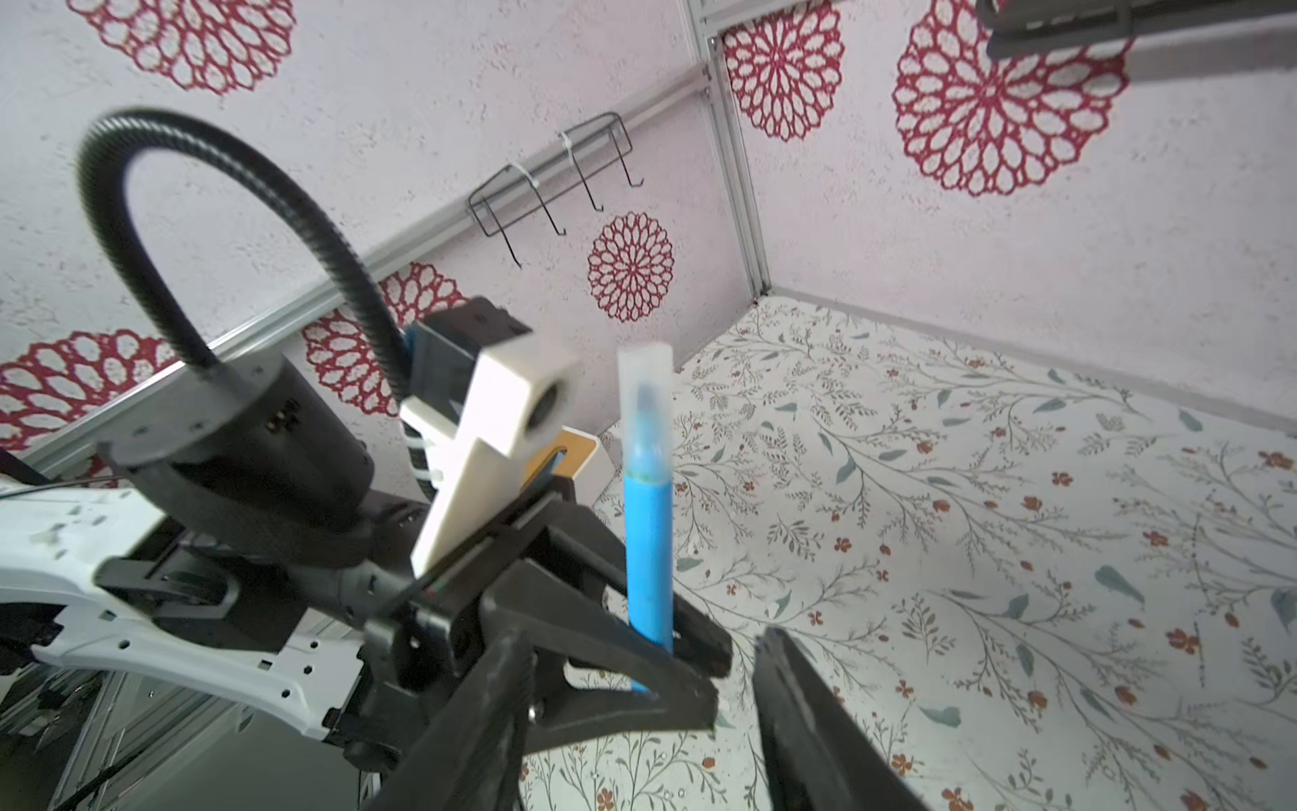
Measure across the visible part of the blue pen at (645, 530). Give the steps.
Actual size ≈ 9.0 cm
Edge pixels: (645, 347), (646, 637)
Size in pixels = √((646 - 645)² + (637 - 347)²) = 290 px
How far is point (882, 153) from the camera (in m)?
0.591
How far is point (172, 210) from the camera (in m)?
0.457
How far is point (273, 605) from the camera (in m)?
0.212
